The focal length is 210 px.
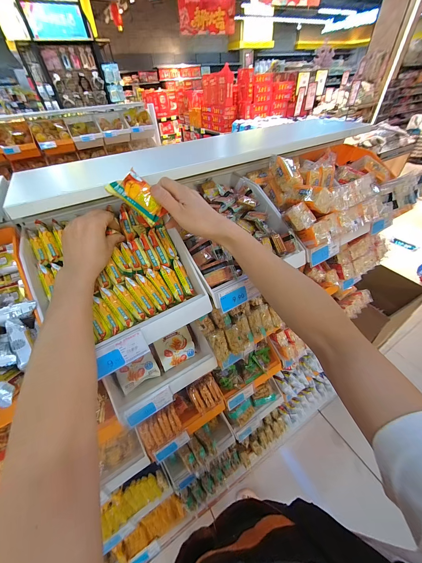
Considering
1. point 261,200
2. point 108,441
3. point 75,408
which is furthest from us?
point 108,441

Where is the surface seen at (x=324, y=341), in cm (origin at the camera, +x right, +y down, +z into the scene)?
(14.6, 7.8, 27.3)

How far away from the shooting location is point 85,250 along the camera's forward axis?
31.0cm

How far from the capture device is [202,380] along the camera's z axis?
0.572 metres

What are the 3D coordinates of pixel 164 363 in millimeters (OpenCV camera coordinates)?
(-108, 191, 496)

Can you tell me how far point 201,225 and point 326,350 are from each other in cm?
23.4

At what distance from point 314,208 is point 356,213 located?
10.6 cm

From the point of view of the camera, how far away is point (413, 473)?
174mm

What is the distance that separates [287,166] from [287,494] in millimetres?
1489

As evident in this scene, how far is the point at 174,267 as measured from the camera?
15.07 inches

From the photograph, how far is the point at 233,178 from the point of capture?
0.512 metres

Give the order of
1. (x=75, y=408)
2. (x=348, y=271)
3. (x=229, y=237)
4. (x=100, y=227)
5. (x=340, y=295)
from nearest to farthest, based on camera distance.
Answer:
(x=75, y=408) < (x=229, y=237) < (x=100, y=227) < (x=348, y=271) < (x=340, y=295)

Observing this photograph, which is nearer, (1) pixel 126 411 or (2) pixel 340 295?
(1) pixel 126 411

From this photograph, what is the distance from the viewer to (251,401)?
0.731 m

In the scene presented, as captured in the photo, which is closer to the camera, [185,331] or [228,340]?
[228,340]

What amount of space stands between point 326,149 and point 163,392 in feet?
2.307

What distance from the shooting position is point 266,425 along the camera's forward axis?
2.678ft

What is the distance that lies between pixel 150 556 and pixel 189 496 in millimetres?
189

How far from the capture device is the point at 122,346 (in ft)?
0.961

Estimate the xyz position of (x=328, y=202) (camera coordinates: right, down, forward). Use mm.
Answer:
(208, -140, 378)

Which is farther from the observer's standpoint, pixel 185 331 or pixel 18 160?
pixel 18 160

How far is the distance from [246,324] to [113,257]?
0.299 meters

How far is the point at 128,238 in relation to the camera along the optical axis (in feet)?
1.290
